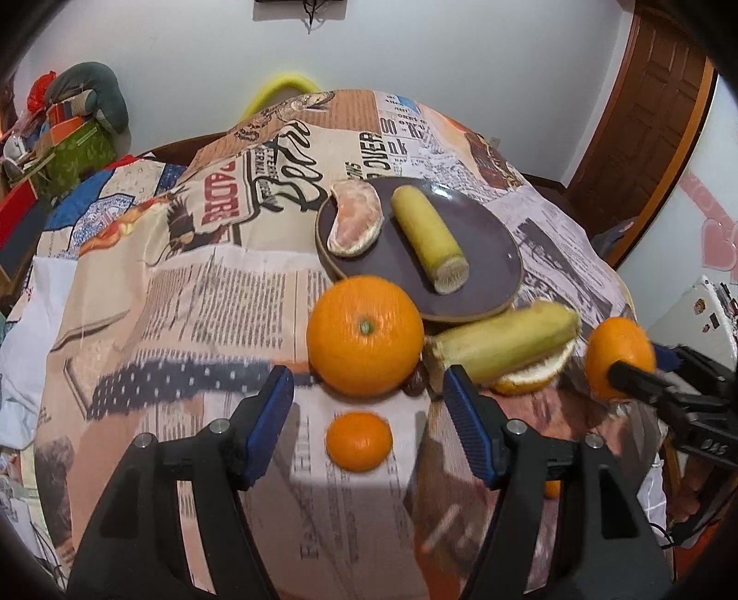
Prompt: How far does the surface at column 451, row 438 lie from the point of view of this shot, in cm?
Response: 14.9 centimetres.

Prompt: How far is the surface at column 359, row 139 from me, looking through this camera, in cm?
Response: The camera is 42.9 centimetres from the surface at column 359, row 139.

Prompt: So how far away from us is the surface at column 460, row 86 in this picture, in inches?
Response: The camera is 46.6 inches from the surface at column 460, row 86.

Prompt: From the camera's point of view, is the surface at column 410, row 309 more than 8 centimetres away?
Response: Yep

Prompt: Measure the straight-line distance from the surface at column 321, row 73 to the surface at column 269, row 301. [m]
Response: That's roughly 1.367 metres.

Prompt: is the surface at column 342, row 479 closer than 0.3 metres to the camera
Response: Yep

